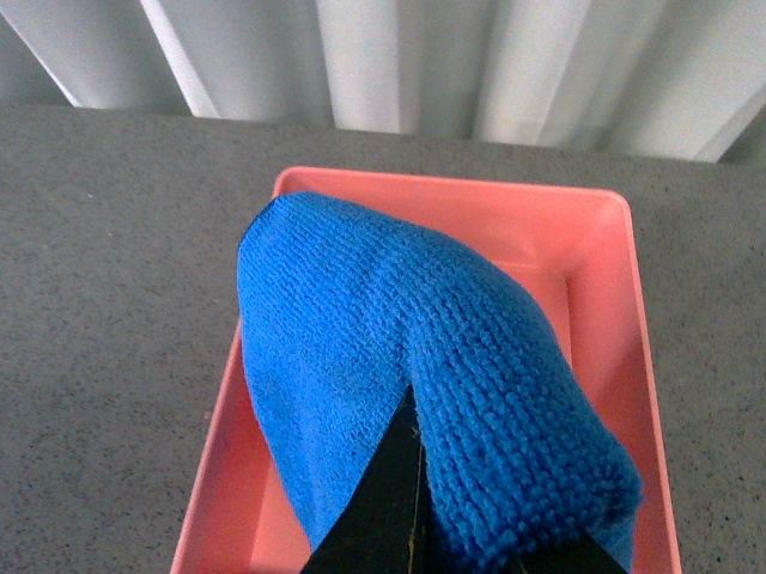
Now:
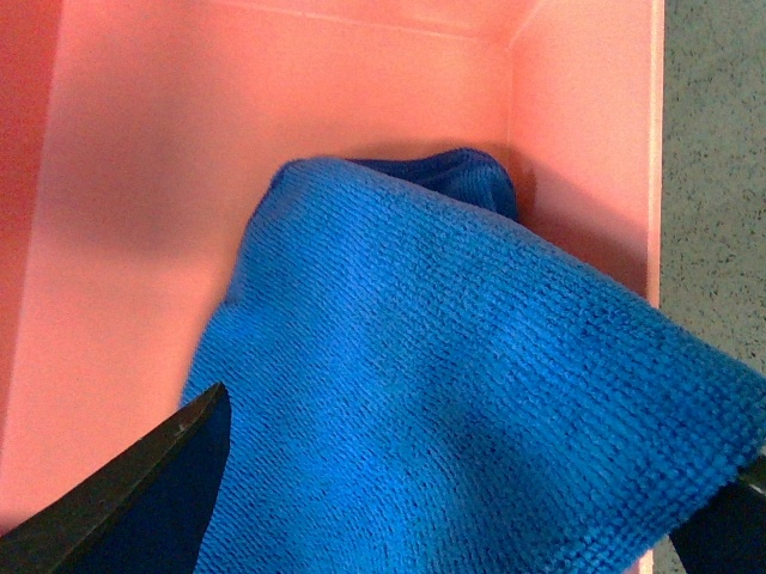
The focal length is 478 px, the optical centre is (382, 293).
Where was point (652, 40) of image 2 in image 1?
[626, 277]
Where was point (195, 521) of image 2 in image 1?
on the gripper
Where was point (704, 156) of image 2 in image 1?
[707, 334]
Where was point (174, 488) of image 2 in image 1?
on the gripper
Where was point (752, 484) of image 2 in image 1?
on the gripper
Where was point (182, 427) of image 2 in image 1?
on the gripper
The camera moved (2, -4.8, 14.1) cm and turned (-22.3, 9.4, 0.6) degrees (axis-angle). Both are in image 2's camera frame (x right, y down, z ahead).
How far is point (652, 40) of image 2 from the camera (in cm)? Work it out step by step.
Same point in image 1: (626, 277)
Lens distortion: small
Without the rotation = (626, 277) rotated by (22.3, -9.4, -0.6) degrees = (549, 84)
Parallax in x = 549 - 652 = -103 px
Pixels from centre = 549 - 382 = 167 px
Depth = (focal length * move right - pixels from centre * move ahead) / parallax = (478 * 2 - 167 * 14.1) / (-103) = (956 - 2354.7) / (-103) = -1398.7 / (-103) = 13.6 cm
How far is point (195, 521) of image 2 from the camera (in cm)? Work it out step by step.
Same point in image 1: it moves with the camera, so can't triangulate
Depth by eye ≈ 8.7 cm
